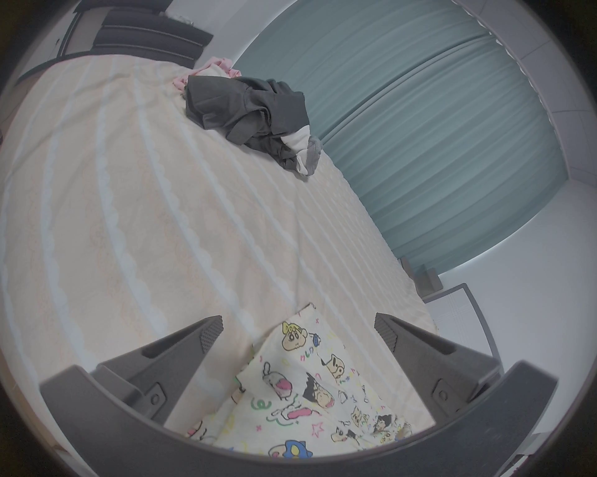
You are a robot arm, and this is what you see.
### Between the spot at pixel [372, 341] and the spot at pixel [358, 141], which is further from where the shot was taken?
the spot at pixel [358, 141]

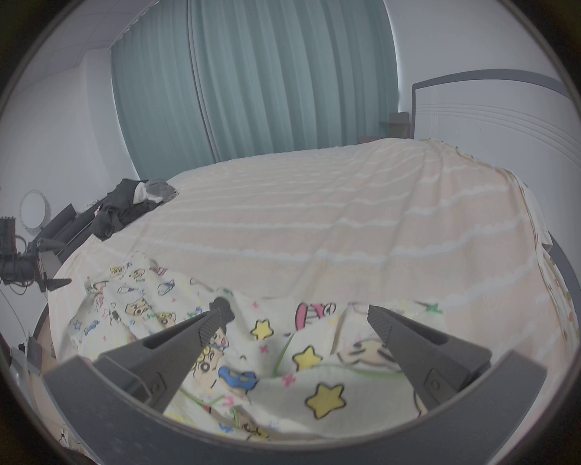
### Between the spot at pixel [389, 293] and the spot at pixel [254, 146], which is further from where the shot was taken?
the spot at pixel [254, 146]

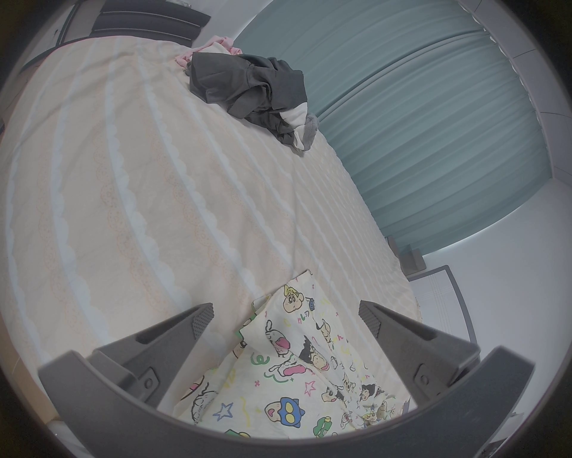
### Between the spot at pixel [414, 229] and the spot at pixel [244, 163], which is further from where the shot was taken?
the spot at pixel [414, 229]

